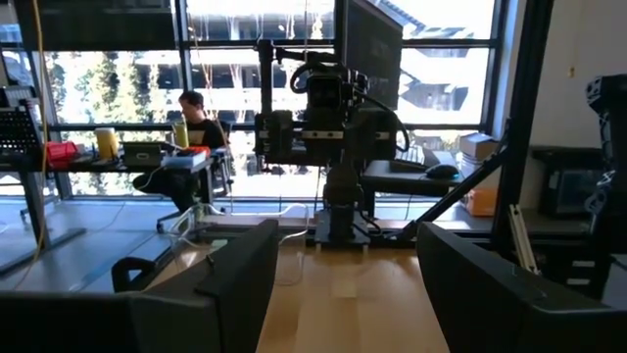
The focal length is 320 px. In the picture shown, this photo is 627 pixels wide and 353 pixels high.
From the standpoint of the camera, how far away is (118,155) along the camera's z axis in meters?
2.135

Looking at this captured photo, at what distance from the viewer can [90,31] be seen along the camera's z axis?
10.196 ft

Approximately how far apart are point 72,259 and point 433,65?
11.992 ft

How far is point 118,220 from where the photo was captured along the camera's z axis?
3094mm

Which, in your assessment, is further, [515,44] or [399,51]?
[515,44]

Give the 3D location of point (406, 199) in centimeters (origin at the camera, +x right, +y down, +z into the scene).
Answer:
(33.0, 7.4, 116.8)

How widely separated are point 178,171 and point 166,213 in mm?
1553

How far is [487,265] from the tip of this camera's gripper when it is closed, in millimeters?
48

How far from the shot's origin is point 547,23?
61.3cm

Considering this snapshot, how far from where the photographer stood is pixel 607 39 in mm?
2560

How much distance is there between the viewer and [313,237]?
76.2cm

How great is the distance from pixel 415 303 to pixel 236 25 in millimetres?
3261

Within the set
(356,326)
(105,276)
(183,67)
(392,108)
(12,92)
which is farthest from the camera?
(183,67)

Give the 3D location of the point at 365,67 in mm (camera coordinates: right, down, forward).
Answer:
(181, -410, 1158)

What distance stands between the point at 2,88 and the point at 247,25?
2020mm

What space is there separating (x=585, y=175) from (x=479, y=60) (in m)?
1.481

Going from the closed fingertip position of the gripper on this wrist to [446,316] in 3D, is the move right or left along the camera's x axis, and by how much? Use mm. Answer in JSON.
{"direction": "right", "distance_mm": 25}

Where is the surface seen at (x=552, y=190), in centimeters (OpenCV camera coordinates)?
(230.3, 11.1, 306.6)

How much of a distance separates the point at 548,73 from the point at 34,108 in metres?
3.776

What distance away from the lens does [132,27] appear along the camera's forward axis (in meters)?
3.102

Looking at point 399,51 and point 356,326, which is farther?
point 399,51

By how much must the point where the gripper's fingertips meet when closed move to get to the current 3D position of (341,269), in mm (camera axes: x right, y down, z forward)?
(42, 168, 551)

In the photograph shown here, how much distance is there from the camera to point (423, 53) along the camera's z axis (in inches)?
127.73

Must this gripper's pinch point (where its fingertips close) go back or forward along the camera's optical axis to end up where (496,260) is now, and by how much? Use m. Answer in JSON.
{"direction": "back", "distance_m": 0.035}

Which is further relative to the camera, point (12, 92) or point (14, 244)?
point (14, 244)

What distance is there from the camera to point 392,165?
1285 millimetres

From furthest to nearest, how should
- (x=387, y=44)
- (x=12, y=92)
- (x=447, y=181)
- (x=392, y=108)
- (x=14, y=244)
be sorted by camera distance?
(x=14, y=244), (x=12, y=92), (x=392, y=108), (x=387, y=44), (x=447, y=181)
